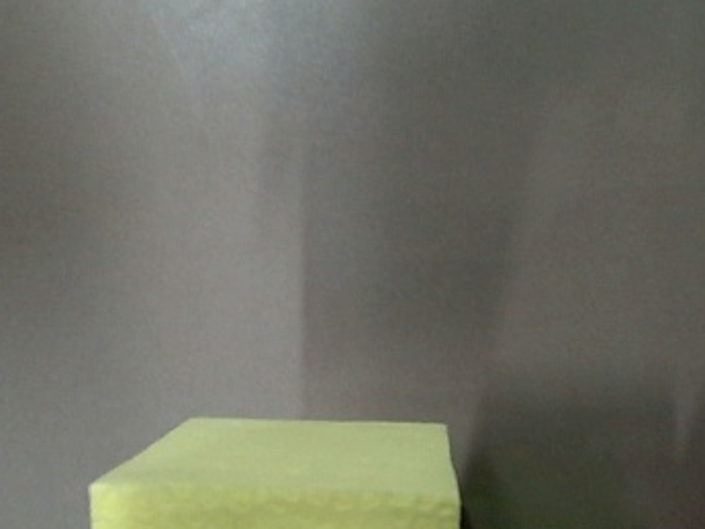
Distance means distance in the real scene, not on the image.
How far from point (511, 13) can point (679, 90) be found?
0.196ft

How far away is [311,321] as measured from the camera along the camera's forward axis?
263 mm

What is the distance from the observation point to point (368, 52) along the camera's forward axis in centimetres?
26.2

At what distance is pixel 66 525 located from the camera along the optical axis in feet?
0.877

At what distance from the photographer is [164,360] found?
26.6 cm

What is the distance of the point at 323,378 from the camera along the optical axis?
0.263 meters

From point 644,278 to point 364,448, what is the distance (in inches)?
5.65

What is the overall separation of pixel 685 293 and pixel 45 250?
0.213 meters

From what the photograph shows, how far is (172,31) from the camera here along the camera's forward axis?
0.266 metres

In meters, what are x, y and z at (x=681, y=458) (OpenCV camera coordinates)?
(0.107, 0.063, 0.257)

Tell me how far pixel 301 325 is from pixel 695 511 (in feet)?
0.466

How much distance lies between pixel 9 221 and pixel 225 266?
7.7 centimetres

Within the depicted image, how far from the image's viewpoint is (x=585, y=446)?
25.9 cm

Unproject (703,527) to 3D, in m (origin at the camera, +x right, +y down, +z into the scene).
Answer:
(0.114, 0.086, 0.257)

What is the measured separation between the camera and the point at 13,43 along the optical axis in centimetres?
26.8

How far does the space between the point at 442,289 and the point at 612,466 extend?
3.15 inches

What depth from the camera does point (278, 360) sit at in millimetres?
264

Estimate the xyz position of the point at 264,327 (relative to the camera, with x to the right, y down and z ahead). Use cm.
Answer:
(-2.9, 2.1, 26.4)
